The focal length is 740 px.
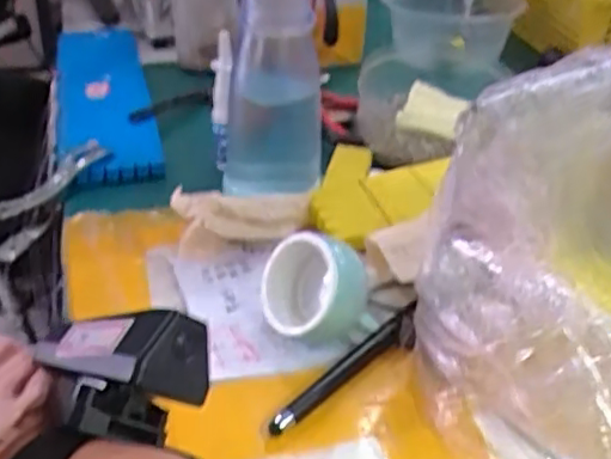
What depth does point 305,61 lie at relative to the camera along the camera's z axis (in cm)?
56.0

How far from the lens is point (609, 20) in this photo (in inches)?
31.47

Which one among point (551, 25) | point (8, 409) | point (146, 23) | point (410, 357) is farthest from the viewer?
point (146, 23)

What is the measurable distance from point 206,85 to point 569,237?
641 millimetres

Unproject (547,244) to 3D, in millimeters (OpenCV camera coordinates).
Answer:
(105, 6, 326)

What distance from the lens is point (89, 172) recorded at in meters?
0.613

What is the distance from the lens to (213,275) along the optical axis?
18.70 inches

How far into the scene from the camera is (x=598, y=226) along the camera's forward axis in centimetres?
40.5

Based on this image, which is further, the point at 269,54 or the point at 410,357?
the point at 269,54

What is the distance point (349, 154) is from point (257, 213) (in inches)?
6.03

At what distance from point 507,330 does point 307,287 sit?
0.435 ft

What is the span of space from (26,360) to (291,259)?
16.3 centimetres

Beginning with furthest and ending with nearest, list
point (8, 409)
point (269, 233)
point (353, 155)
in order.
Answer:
point (353, 155) > point (269, 233) > point (8, 409)

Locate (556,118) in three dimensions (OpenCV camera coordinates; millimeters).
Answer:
(122, -54, 362)

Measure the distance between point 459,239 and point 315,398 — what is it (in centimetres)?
10.6

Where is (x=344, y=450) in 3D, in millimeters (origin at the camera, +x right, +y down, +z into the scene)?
(18, 100, 341)

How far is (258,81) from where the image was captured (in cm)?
61.2

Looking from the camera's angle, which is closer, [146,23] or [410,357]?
[410,357]

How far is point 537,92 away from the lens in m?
0.353

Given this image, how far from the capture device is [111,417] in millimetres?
252

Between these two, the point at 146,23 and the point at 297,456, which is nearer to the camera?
the point at 297,456

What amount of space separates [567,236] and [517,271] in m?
0.043

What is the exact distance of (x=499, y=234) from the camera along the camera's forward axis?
335 millimetres
